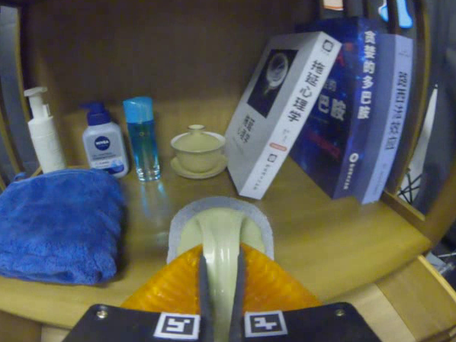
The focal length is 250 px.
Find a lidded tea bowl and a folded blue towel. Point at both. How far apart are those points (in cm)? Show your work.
Lidded tea bowl: pixel (197, 150), depth ≈ 34.5 cm
Folded blue towel: pixel (50, 224), depth ≈ 18.2 cm
Offset across the image ≈ 14.8 cm
Depth offset = 34.5 - 18.2 = 16.3 cm
Distance = sqrt(offset across the image^2 + depth offset^2) = sqrt(14.8^2 + 16.3^2) = 22.0 cm
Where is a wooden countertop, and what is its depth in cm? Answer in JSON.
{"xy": [340, 233], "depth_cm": 25.1}
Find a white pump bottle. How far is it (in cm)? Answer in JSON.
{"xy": [43, 131], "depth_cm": 30.1}
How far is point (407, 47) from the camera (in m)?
0.203
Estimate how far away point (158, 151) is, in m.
0.445
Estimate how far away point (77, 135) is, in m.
0.397
